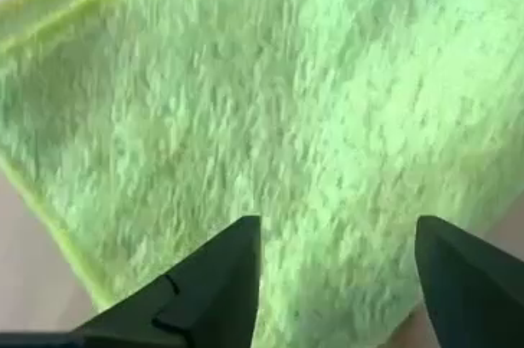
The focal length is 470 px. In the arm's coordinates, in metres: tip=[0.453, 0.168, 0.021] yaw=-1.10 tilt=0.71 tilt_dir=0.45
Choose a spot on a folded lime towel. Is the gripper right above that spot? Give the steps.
Folded lime towel: at (287, 97)
Going straight down, the gripper lands at: (337, 257)
Gap right in the image ~ -0.014 m
Gap up in the image ~ 0.044 m
Image right, in the arm's axes = (cos(yaw), sin(yaw)) = (cos(-1.10), sin(-1.10)) = (0.454, -0.891)
Image up, in the arm's axes = (-sin(yaw), cos(yaw)) = (0.891, 0.454)
Move = gap right * image right + gap up * image up = -0.014 * (0.454, -0.891) + 0.044 * (0.891, 0.454) = (0.033, 0.032) m
Target = tip + move = (0.453, 0.168) + (0.033, 0.032) = (0.486, 0.200) m
Distance to move = sqrt(0.033**2 + 0.032**2) = 0.046 m
Lined up (within 0.02 m)? 0.046 >= 0.02, so no
